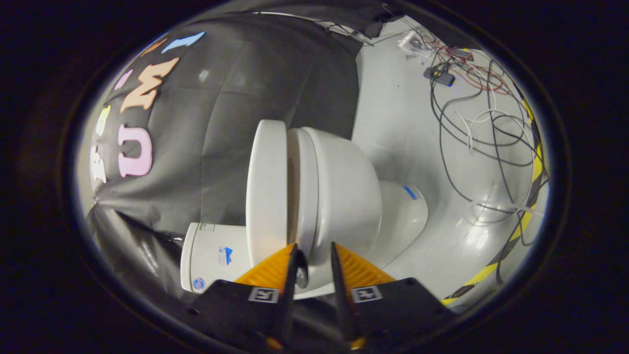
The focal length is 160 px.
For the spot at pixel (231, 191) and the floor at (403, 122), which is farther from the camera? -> The spot at pixel (231, 191) is further away.
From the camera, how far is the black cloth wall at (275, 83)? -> 53.7 cm or so.
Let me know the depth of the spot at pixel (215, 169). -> 60.2 cm, roughly.
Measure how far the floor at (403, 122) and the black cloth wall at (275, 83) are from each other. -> Approximately 54.0 cm.
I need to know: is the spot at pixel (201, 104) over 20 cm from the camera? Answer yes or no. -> Yes
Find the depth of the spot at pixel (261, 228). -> Close to 12.7 cm.
